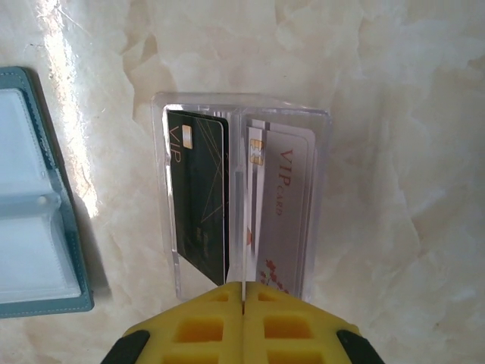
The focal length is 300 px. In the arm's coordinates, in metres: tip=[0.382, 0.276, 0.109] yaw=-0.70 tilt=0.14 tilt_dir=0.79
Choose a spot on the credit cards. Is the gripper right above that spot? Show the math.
Credit cards: at (199, 198)
Going straight down, the gripper lands at: (242, 226)
Gap right in the picture: about -0.021 m
Gap up in the picture: about 0.010 m
Picture right, in the arm's axes = (cos(yaw), sin(yaw)) = (cos(-0.70), sin(-0.70)) = (0.765, -0.644)
Picture up, in the arm's axes = (-sin(yaw), cos(yaw)) = (0.644, 0.765)
Move = gap right * picture right + gap up * picture up = -0.021 * (0.765, -0.644) + 0.010 * (0.644, 0.765) = (-0.010, 0.021) m
Target = tip + move = (0.382, 0.276) + (-0.010, 0.021) = (0.372, 0.297) m
Distance to move = sqrt((-0.010)^2 + 0.021^2) = 0.023 m
Lined up (within 0.02 m)? 0.023 >= 0.02, so no
